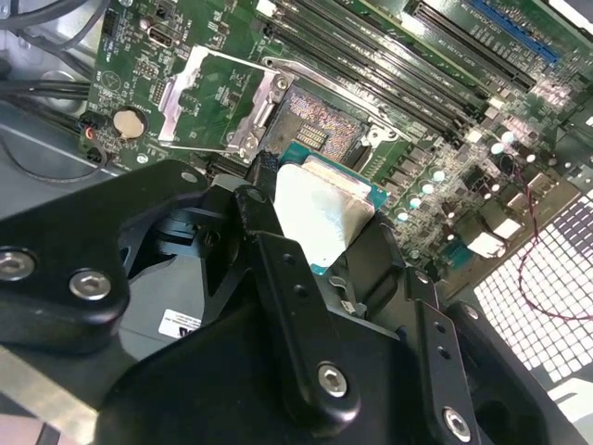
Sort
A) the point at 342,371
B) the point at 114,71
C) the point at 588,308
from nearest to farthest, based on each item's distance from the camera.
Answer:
1. the point at 342,371
2. the point at 588,308
3. the point at 114,71

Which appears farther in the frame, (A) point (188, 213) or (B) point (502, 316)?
(B) point (502, 316)

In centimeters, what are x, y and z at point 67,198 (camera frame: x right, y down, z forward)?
(-4.6, -0.4, 7.4)

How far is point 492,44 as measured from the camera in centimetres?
21.6

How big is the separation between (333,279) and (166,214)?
0.741 ft

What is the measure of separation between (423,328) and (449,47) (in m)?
0.188

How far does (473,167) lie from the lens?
0.263 m

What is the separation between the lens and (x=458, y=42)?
0.690 feet

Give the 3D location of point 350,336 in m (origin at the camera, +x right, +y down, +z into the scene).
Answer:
(0.013, 0.027, 0.085)

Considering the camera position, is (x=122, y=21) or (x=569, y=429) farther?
(x=122, y=21)

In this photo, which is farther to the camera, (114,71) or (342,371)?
(114,71)

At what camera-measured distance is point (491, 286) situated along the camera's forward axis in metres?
0.268

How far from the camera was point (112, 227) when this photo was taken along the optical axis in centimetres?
7.4

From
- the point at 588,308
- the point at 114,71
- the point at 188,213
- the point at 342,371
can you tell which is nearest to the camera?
the point at 342,371

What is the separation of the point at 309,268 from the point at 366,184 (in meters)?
0.064

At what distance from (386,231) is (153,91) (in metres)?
0.183

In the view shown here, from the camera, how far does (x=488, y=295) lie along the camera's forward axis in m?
0.268

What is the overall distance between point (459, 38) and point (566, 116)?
0.097 metres

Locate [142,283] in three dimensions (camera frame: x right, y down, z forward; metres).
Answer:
(-0.088, 0.036, 0.212)

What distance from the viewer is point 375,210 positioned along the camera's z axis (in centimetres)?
14.6

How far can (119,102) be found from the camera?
242 mm

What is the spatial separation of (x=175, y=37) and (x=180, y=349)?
209 mm

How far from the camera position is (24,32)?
9.08 inches
